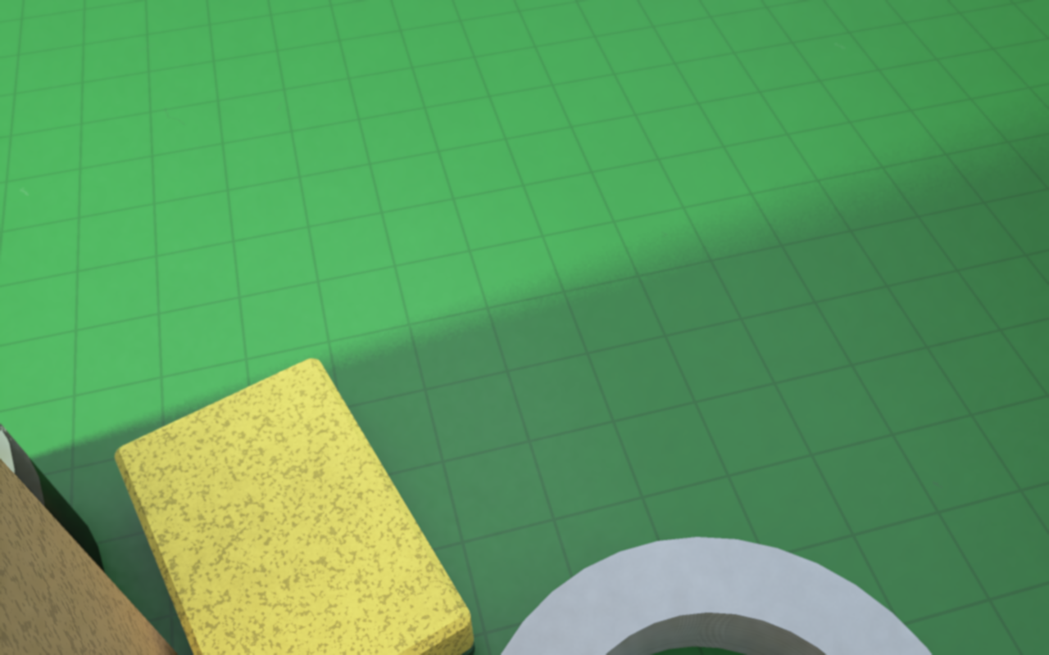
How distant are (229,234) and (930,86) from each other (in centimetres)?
27.9

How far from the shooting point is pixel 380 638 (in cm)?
21.9

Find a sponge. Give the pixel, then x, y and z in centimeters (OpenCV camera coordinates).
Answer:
(288, 530), at (-5.9, 5.1, 23.6)

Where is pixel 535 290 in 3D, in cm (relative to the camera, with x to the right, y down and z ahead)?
(0.4, -1.3, 31.6)

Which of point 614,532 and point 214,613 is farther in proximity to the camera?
point 614,532

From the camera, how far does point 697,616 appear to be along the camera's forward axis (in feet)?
0.740

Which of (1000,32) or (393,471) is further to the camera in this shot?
(1000,32)

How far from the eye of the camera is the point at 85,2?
418mm

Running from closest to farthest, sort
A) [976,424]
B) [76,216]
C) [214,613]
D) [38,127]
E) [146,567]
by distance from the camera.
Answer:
[214,613], [146,567], [976,424], [76,216], [38,127]

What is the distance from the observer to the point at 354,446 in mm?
250

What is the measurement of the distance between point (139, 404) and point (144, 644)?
4.24 inches

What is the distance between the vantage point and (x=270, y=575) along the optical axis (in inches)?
8.99

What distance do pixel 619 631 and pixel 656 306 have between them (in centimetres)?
12.1

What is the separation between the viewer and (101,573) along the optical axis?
0.192m

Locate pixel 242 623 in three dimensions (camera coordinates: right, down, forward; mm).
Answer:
(-66, 70, 221)

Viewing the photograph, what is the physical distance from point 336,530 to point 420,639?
0.117 feet

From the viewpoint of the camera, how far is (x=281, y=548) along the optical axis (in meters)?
0.233

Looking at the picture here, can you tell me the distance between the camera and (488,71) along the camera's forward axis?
15.23 inches
